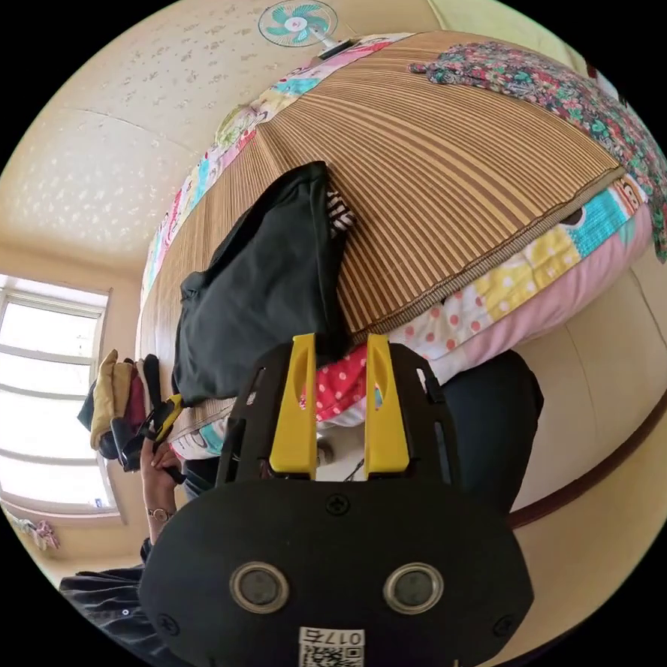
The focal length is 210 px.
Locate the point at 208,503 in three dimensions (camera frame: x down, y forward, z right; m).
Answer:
(0.046, 0.040, -0.035)

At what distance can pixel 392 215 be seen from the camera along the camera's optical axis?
196 mm

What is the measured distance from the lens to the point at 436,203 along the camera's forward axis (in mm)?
171

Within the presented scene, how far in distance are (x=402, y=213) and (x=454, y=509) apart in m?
0.230

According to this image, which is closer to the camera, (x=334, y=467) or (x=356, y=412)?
(x=356, y=412)

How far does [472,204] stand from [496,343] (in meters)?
0.130

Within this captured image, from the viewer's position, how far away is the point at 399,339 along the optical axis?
0.184m

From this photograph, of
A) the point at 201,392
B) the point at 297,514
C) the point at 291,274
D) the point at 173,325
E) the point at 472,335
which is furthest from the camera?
the point at 173,325

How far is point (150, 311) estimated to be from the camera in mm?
814

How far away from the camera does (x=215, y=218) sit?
0.490 meters

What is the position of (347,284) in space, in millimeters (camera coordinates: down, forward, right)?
(-50, 209, 14)

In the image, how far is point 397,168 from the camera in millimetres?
201

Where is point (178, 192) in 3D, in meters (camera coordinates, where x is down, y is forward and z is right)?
(-0.988, 1.048, -1.078)

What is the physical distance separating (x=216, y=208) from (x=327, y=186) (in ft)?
1.474

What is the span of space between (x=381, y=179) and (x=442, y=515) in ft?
0.954

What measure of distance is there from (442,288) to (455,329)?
3.6 centimetres

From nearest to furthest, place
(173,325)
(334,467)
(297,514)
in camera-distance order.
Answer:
(297,514) < (173,325) < (334,467)

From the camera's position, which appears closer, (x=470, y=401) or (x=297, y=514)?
(x=297, y=514)

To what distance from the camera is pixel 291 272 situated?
0.218 meters

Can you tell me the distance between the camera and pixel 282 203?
248 millimetres

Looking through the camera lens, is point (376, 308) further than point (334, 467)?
No

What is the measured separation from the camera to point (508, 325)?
0.461ft

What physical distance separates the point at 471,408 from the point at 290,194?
33.0cm
